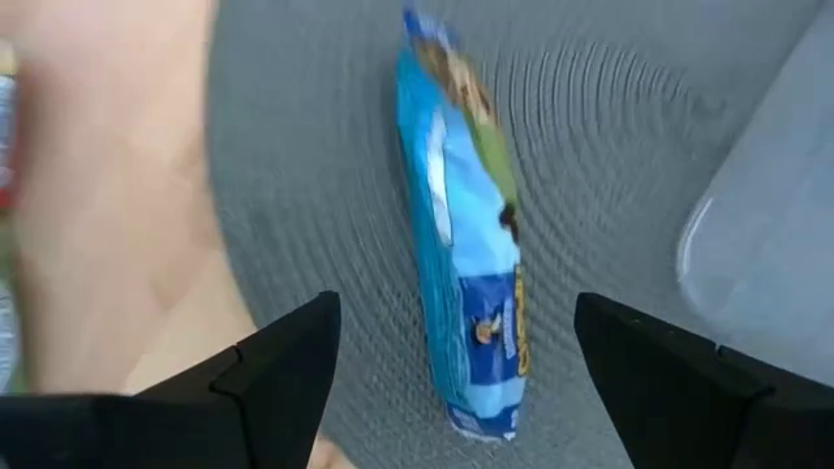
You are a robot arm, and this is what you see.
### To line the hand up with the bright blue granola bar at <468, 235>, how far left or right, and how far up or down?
0.003 m right and 0.015 m up

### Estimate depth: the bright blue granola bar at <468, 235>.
0.116 m

